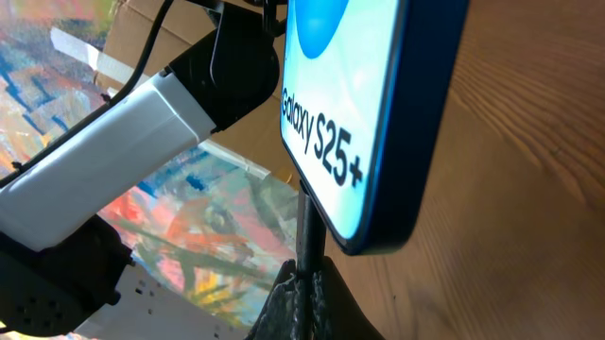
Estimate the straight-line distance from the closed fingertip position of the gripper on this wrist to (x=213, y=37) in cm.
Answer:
16.6

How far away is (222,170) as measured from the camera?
89.6 cm

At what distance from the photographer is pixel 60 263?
0.251 metres

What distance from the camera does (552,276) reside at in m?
0.293

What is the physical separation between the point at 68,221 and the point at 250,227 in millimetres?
801

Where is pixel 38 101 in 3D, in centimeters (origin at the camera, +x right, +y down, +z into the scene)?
(-65.2, -16.7, 75.7)

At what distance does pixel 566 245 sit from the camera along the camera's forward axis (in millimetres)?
296

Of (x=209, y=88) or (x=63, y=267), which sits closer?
(x=209, y=88)

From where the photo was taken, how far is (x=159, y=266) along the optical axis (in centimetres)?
111.6

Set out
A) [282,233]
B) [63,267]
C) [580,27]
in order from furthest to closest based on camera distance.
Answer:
[282,233]
[580,27]
[63,267]

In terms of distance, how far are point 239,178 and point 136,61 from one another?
0.399m

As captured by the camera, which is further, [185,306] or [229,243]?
[229,243]

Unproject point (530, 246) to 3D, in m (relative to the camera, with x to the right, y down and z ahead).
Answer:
(0.244, 0.083, 0.321)

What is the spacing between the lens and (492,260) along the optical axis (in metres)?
0.348

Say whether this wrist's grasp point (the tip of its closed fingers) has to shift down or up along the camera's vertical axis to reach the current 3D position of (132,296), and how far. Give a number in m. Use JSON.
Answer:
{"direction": "down", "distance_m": 0.089}

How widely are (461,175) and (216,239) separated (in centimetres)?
83.2

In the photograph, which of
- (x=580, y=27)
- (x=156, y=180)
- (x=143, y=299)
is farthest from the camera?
(x=156, y=180)

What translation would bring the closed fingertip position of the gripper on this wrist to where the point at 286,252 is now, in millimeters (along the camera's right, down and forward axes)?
(-45, 264, 995)

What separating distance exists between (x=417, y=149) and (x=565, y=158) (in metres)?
0.404

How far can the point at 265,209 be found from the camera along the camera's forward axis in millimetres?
981

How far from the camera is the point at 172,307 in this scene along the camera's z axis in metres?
0.324

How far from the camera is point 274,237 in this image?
41.32 inches

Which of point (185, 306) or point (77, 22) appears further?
point (77, 22)

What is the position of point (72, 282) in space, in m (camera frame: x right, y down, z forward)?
(-0.190, 0.096, 0.254)

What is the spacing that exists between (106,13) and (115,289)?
0.629 m

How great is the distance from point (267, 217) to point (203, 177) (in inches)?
9.54

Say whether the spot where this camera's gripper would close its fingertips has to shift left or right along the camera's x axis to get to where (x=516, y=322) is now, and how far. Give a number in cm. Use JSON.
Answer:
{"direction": "right", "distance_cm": 21.5}
